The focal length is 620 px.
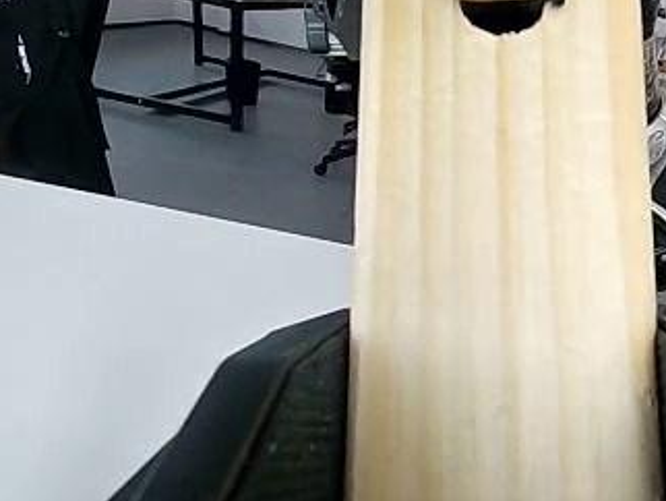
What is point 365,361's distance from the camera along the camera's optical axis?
3.27 inches

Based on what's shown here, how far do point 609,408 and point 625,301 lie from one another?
0.014 meters

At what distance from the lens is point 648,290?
7.7 centimetres

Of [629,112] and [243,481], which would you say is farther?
[629,112]

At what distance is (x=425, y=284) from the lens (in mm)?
84

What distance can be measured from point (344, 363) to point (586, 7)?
0.062m

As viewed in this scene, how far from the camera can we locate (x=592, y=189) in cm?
8.1

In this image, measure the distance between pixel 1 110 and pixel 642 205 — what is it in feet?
4.209

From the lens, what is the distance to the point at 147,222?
0.729m

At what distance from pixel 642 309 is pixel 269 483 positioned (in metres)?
0.050

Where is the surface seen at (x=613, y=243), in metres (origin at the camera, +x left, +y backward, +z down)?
(-0.037, -0.078, -0.001)

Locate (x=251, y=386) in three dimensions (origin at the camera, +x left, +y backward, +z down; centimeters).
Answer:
(0.9, -7.2, 1.5)

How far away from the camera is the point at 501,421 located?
0.250ft

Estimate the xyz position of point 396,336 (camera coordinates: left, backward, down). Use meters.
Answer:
(-0.008, -0.083, 0.011)

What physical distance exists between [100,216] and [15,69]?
60.8 centimetres

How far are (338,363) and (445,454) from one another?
18mm

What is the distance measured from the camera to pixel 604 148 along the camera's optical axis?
82mm

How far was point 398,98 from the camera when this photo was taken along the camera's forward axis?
9.1 cm

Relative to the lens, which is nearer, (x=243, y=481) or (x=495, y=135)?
(x=243, y=481)

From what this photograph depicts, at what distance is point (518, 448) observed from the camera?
0.075 metres
